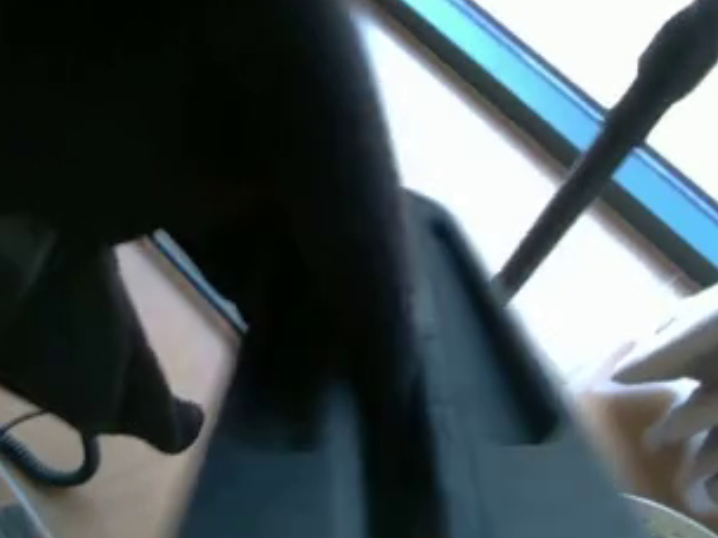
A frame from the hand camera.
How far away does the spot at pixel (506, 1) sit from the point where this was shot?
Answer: 1.40 metres.
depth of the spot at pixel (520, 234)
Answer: 1.26 metres.
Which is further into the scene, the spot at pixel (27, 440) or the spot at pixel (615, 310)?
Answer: The spot at pixel (615, 310).
